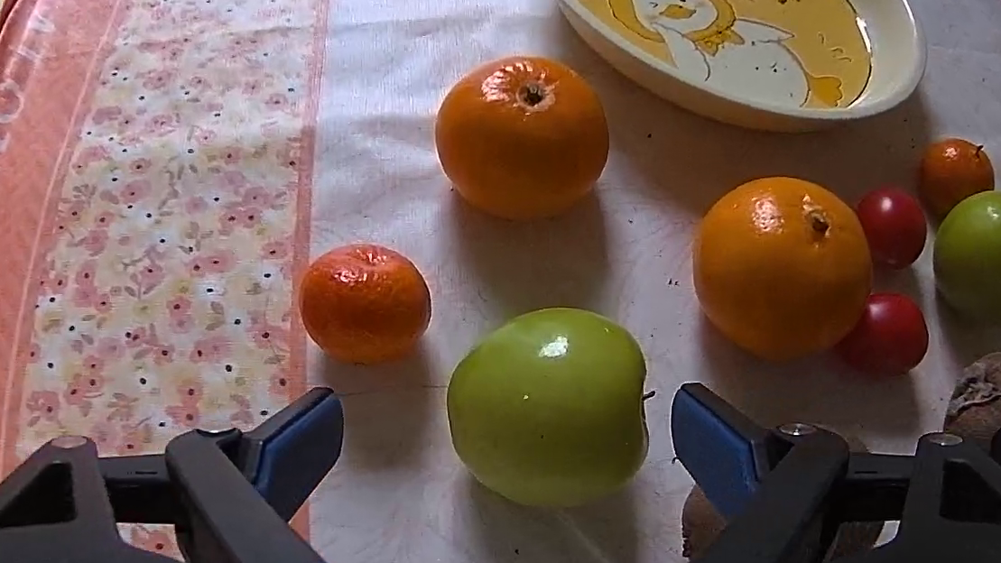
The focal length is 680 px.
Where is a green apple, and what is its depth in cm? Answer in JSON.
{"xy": [547, 399], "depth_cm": 16.2}
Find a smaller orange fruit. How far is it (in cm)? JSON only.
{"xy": [362, 297], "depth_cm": 18.7}
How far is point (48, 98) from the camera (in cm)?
25.2
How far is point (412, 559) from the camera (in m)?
0.179
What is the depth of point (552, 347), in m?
0.168
